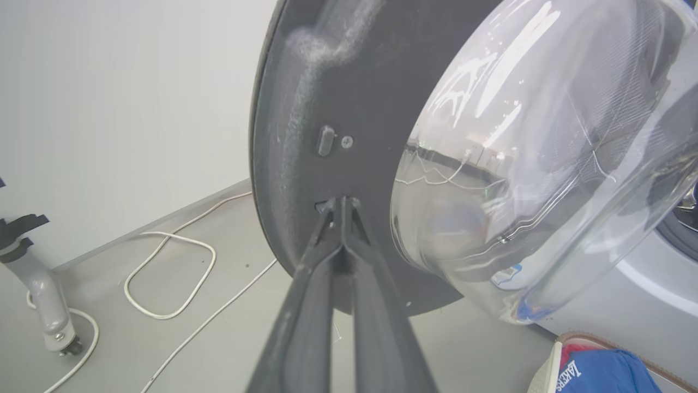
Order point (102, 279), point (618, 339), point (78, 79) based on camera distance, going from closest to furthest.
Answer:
1. point (618, 339)
2. point (78, 79)
3. point (102, 279)

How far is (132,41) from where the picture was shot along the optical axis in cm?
61.0

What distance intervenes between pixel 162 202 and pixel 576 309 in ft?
3.645

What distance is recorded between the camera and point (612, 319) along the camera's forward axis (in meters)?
0.483

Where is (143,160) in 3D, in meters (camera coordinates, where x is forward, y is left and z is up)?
(0.747, 0.579, 0.078)

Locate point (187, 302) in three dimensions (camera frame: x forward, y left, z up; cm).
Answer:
(66.1, 40.1, -28.8)

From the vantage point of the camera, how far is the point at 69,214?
699 millimetres

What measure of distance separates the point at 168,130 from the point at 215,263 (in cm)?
40.3

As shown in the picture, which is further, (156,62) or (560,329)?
(156,62)

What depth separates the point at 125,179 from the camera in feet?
2.444

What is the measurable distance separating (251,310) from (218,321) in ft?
0.248

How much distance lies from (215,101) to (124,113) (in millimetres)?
227

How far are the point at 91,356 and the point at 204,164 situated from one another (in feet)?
1.797

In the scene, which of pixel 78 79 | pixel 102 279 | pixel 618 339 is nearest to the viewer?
pixel 618 339

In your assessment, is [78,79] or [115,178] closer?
[78,79]

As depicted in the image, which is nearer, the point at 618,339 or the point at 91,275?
the point at 618,339

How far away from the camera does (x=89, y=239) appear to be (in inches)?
29.90

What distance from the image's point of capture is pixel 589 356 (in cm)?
42.4

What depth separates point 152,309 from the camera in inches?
25.40

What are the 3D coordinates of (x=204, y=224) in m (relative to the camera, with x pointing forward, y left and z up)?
(0.908, 0.485, -0.123)

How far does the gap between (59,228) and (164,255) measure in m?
0.276

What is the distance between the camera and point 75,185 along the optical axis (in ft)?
2.230

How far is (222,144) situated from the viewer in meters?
0.856
